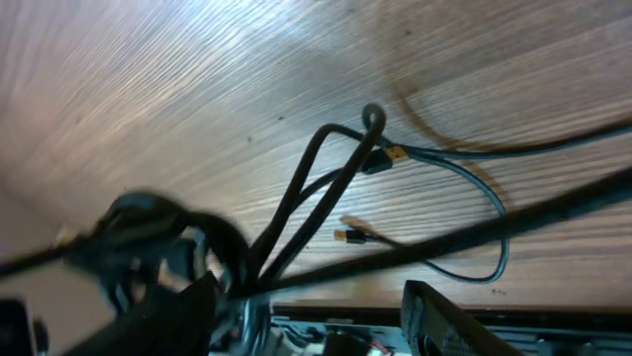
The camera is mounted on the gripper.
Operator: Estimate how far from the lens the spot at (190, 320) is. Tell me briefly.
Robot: Maybe 7.6 cm.
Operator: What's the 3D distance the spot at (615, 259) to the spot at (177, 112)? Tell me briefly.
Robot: Just about 39.6 cm.
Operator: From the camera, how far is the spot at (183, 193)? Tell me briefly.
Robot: 40.0 cm.
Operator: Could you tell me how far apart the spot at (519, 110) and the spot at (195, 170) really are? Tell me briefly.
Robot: Looks like 31.0 cm.
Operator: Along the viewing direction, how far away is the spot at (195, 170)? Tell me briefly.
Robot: The camera is 36.1 cm from the spot at (195, 170).
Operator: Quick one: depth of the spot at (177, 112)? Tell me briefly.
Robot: Roughly 30.8 cm.
